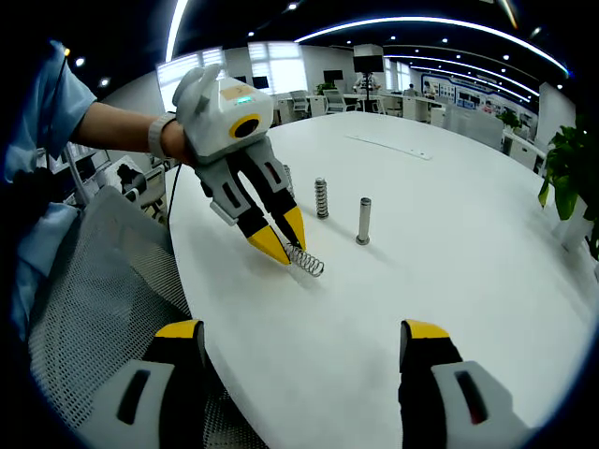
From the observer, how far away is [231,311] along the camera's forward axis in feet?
0.612

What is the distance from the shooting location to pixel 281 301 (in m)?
0.191

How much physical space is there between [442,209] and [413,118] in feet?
17.372

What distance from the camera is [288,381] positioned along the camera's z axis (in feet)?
0.422

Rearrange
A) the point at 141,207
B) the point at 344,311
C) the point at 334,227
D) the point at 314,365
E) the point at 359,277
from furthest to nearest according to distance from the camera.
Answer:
the point at 141,207
the point at 334,227
the point at 359,277
the point at 344,311
the point at 314,365

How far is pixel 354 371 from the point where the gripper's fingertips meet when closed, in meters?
0.066

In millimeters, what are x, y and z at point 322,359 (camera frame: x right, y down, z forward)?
(16, 109, 141)

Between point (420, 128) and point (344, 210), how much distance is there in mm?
772

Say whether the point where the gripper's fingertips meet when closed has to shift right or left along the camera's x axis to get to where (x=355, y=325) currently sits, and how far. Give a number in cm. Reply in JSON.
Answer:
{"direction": "right", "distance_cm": 4.3}

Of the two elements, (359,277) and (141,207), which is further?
(141,207)

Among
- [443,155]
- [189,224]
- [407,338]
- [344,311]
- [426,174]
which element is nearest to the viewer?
[407,338]

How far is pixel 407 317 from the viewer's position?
156 mm

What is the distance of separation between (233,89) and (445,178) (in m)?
0.431

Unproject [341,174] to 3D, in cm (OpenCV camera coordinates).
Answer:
(7.7, -11.6, 38.6)

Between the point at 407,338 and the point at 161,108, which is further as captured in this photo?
the point at 161,108

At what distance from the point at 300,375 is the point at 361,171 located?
37.4cm

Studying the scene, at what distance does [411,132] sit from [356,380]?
2.748 feet

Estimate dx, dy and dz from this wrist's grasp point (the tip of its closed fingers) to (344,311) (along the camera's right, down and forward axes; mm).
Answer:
(35, 14, 49)

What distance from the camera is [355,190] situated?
33.3cm

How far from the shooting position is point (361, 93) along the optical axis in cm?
329.2

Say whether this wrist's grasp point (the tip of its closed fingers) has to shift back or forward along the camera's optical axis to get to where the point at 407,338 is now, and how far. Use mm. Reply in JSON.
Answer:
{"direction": "back", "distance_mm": 43}

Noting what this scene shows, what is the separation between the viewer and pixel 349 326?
16.1 cm

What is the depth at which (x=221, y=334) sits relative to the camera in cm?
16.6

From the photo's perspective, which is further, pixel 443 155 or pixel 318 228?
pixel 443 155

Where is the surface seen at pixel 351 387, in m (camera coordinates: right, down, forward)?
(0.038, 0.125, 0.118)

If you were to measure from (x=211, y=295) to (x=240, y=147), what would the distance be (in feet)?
0.543

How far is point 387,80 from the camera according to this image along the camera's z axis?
4519mm
